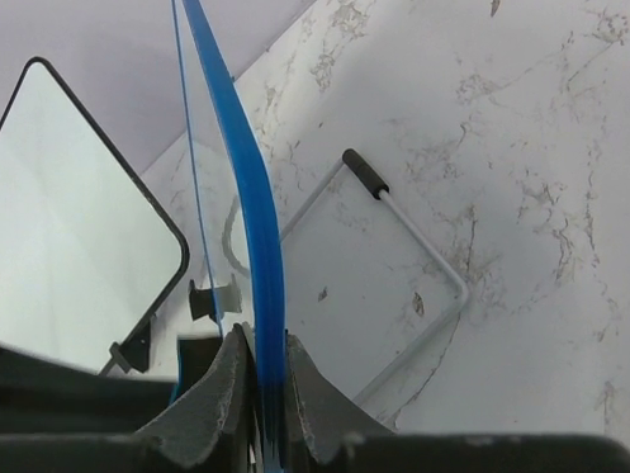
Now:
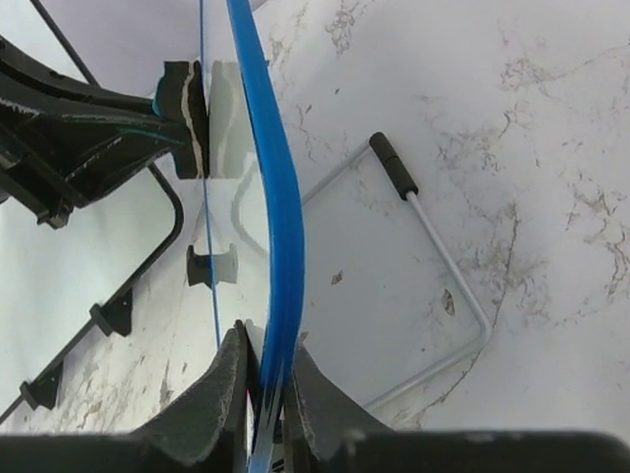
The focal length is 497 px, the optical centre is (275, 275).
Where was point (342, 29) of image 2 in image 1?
[324, 70]
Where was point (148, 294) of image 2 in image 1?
[164, 332]
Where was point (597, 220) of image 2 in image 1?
[543, 210]
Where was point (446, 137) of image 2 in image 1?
[412, 153]
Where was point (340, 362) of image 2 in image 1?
[326, 373]
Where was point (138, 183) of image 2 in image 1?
[148, 226]
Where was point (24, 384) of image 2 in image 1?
hidden
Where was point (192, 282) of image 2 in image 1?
[195, 315]
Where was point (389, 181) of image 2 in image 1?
[366, 200]
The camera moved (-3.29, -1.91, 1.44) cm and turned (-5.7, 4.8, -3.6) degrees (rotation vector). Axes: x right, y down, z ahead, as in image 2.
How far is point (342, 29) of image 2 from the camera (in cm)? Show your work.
In image 1: (324, 70)
Lens distortion: small
With the camera's turn undone = (324, 70) rotated by (5.7, -4.8, 3.6) degrees = (298, 13)
Shift in x = 298 - 342 = -44 px
Pixels from centre = 298 - 275 = 23 px
Depth = (focal length · move right - pixels from centre · move ahead) / shift = (497 · (-3.29) - 23 · 1.44) / (-44) = (-1635.13 - 33.12) / (-44) = -1668.25 / (-44) = 37.9 cm
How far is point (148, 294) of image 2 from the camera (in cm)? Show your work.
In image 1: (164, 332)
Lens distortion: small
With the camera's turn undone = (164, 332) rotated by (5.7, -4.8, 3.6) degrees = (118, 275)
Shift in x = 118 - 148 = -30 px
Pixels from centre = 118 - 275 = -157 px
Depth = (focal length · move right - pixels from centre · move ahead) / shift = (497 · (-3.29) - (-157) · 1.44) / (-30) = (-1635.13 - (-226.08)) / (-30) = -1409.05 / (-30) = 47.0 cm
